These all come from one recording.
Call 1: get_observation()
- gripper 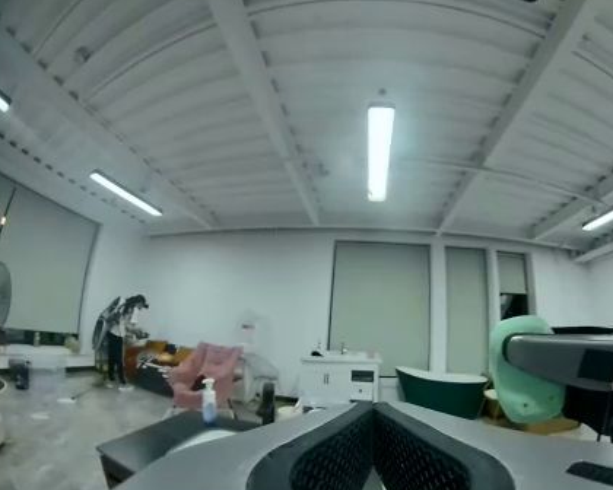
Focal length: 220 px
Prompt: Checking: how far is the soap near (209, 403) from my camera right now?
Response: From the lens, the soap near (209, 403) is about 0.70 meters away.

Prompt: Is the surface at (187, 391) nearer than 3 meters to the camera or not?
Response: yes

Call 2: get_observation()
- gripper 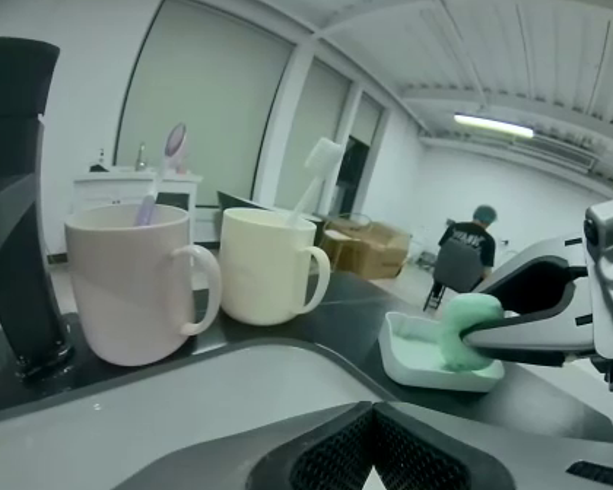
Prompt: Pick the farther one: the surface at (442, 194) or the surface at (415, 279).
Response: Between the surface at (442, 194) and the surface at (415, 279), the greater distance from the camera belongs to the surface at (442, 194).

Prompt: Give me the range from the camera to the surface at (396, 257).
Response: The surface at (396, 257) is at a depth of 2.69 meters.

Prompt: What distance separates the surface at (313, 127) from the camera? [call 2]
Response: The depth at the surface at (313, 127) is 2.97 meters.

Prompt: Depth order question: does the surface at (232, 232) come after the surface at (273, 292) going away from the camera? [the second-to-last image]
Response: yes

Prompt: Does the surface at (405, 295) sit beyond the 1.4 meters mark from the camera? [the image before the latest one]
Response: yes

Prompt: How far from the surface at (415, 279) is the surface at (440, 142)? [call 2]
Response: In the real scene, the surface at (440, 142) and the surface at (415, 279) are separated by 2.76 meters, point to point.

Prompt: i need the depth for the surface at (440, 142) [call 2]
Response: Seen from the camera, the surface at (440, 142) lies at a depth of 3.65 meters.

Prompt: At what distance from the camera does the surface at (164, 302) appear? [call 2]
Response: Looking through the camera, the surface at (164, 302) is about 0.12 meters away.

